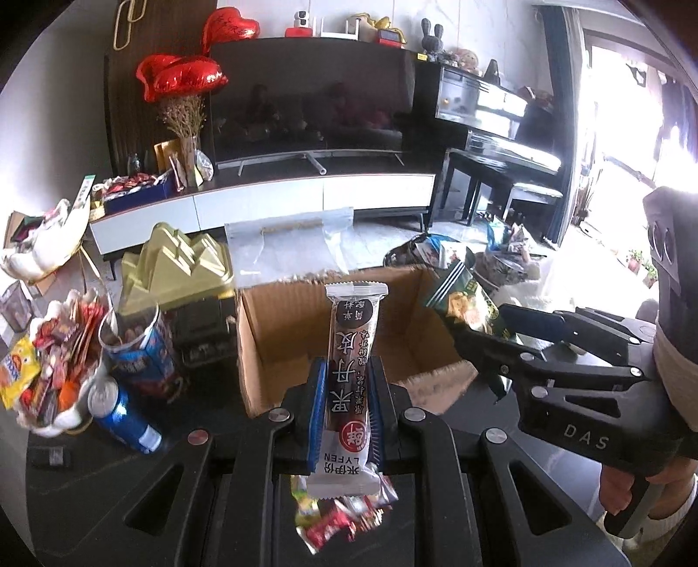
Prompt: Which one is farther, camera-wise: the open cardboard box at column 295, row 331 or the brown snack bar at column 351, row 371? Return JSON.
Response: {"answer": "open cardboard box"}

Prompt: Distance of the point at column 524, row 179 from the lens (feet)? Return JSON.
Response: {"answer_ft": 4.6}

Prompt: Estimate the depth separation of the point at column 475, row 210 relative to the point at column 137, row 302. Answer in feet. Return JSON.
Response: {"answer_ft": 4.6}

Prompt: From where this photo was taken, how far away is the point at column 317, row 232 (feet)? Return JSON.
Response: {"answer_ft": 1.4}

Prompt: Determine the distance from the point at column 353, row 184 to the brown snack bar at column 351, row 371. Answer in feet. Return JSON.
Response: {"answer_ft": 4.3}

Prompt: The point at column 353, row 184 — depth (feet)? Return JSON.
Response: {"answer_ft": 4.2}

